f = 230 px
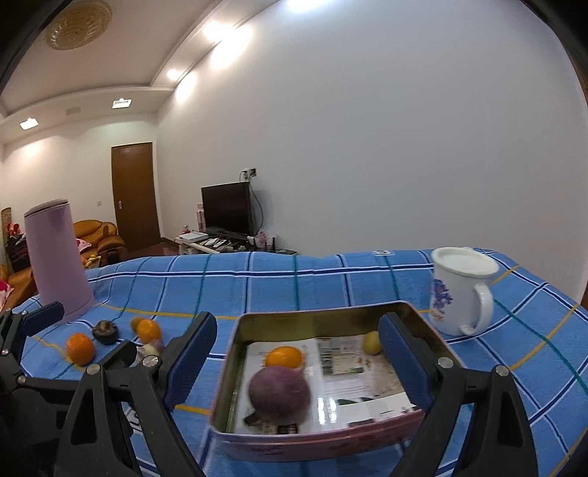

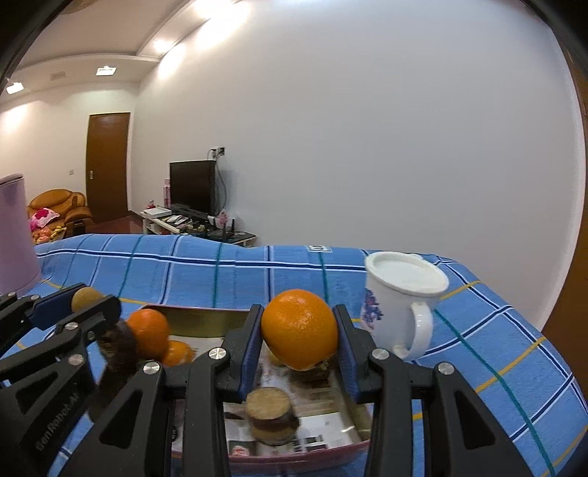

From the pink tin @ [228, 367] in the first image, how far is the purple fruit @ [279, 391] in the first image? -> 5.9 cm
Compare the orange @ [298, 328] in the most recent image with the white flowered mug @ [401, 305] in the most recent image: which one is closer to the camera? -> the orange
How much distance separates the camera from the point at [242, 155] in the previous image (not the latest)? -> 185.9 cm
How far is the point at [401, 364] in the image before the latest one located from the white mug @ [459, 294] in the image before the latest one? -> 20.0 cm
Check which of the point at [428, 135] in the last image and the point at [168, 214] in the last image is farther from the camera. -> the point at [168, 214] in the last image
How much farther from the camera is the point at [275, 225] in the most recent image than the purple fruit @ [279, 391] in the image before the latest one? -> 137.5 cm
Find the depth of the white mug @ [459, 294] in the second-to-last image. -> 21.6 cm
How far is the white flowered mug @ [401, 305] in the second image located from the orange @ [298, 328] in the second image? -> 14.8 cm
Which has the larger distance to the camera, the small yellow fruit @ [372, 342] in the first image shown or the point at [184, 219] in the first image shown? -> the point at [184, 219] in the first image shown
